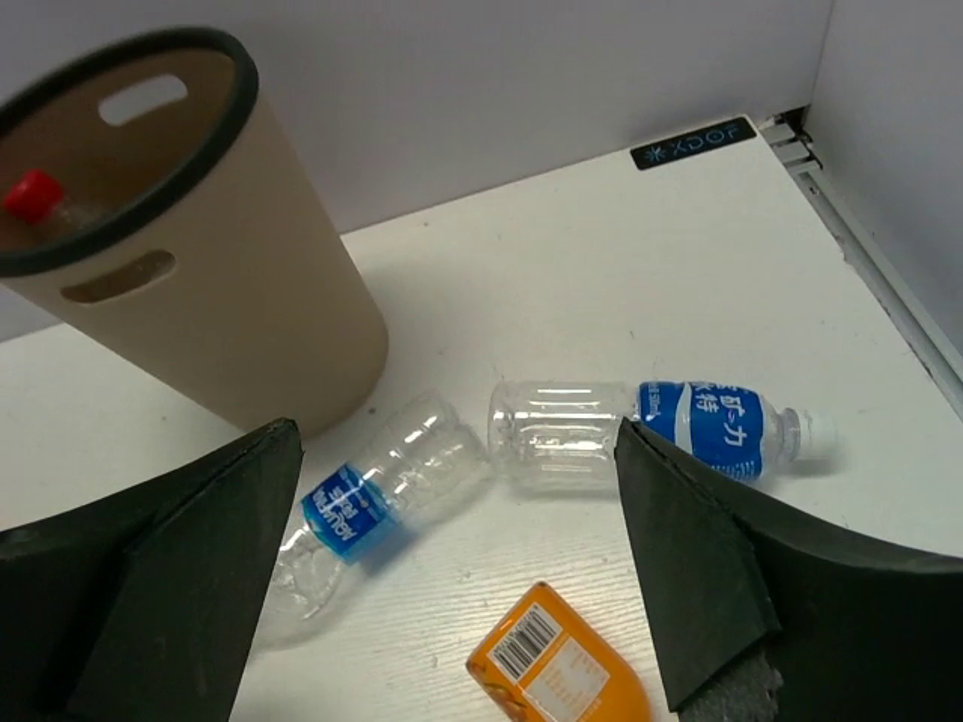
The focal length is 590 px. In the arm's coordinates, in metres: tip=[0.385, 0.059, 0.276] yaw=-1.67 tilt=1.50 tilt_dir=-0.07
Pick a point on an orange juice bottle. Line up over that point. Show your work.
Orange juice bottle: at (543, 662)
Spot straight below the gripper: (573, 612)
Offset right in the image ≈ -0.016 m
Offset up in the image ≈ -0.026 m
Image right, in the arm's axes = (cos(yaw), sin(yaw)) = (cos(-1.67), sin(-1.67)) = (-0.099, -0.995)
Image up, in the arm's axes = (-sin(yaw), cos(yaw)) = (0.995, -0.099)
Move = offset right × image right + offset up × image up = -0.016 × (-0.099, -0.995) + (-0.026) × (0.995, -0.099) = (-0.024, 0.018) m
New position = tip + move = (0.385, 0.059) + (-0.024, 0.018) = (0.361, 0.077) m
Distance to move = √((-0.024)² + 0.018²) = 0.030 m
Lined up before moving (within 0.02 m)? 0.030 ≥ 0.02, so no
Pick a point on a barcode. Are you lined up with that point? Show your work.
Barcode: at (536, 630)
Spot straight below the gripper: (573, 612)
Offset right in the image ≈ -0.018 m
Offset up in the image ≈ -0.011 m
Image right, in the arm's axes = (cos(yaw), sin(yaw)) = (cos(-1.67), sin(-1.67)) = (-0.099, -0.995)
Image up, in the arm's axes = (-sin(yaw), cos(yaw)) = (0.995, -0.099)
Move = offset right × image right + offset up × image up = -0.018 × (-0.099, -0.995) + (-0.011) × (0.995, -0.099) = (-0.009, 0.019) m
New position = tip + move = (0.385, 0.059) + (-0.009, 0.019) = (0.376, 0.078) m
Distance to move = √((-0.009)² + 0.019²) = 0.021 m
Lined up (within 0.02 m)? 0.021 ≥ 0.02, so no
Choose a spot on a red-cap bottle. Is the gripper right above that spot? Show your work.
Red-cap bottle: at (35, 196)
Spot straight below the gripper: (573, 612)
Offset right in the image ≈ -0.299 m
Offset up in the image ≈ 0.227 m
Image right, in the arm's axes = (cos(yaw), sin(yaw)) = (cos(-1.67), sin(-1.67)) = (-0.099, -0.995)
Image up, in the arm's axes = (-sin(yaw), cos(yaw)) = (0.995, -0.099)
Move = offset right × image right + offset up × image up = -0.299 × (-0.099, -0.995) + 0.227 × (0.995, -0.099) = (0.255, 0.275) m
New position = tip + move = (0.385, 0.059) + (0.255, 0.275) = (0.640, 0.334) m
Distance to move = √(0.255² + 0.275²) = 0.375 m
Lined up (within 0.02 m)? 0.375 ≥ 0.02, so no
